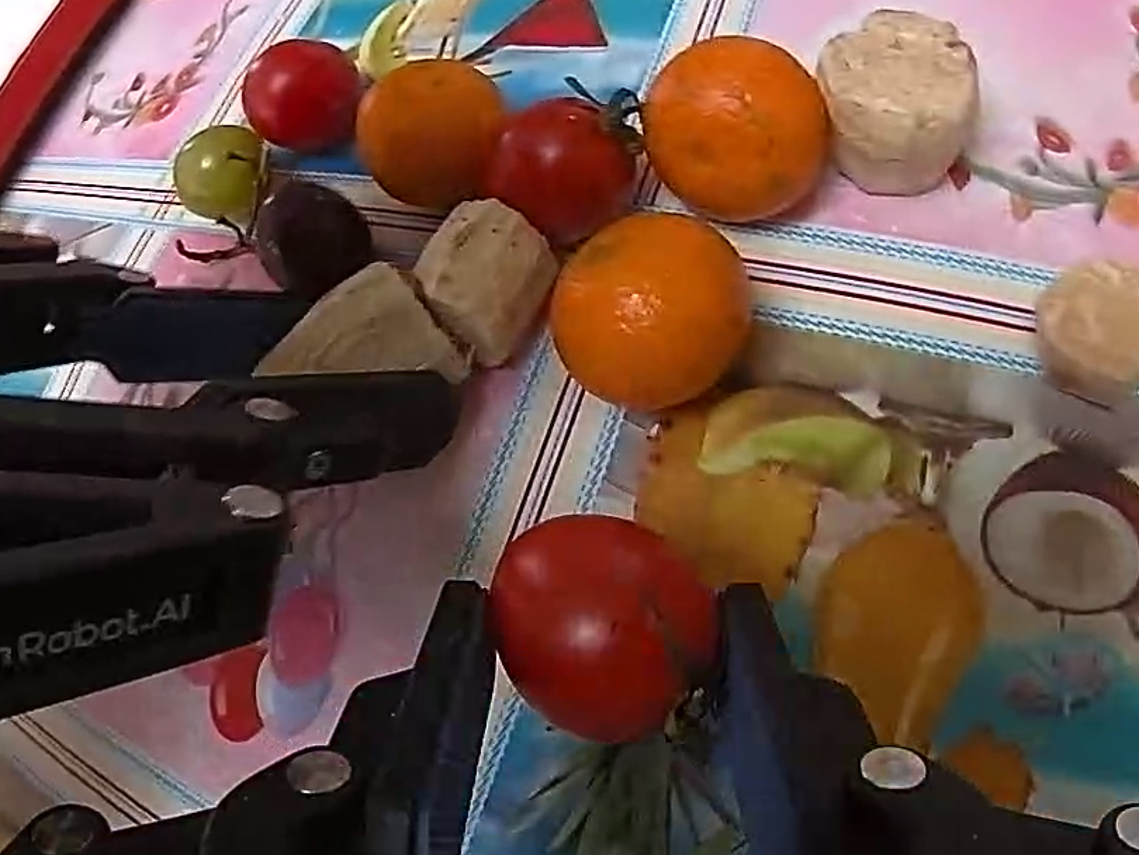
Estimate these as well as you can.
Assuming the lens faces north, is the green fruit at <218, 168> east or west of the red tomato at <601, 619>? west
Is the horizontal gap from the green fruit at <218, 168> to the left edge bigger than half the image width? no
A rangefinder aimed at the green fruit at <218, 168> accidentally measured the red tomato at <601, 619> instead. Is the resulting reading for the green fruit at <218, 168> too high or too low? too low
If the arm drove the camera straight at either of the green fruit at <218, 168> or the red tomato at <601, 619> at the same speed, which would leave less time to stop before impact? the red tomato
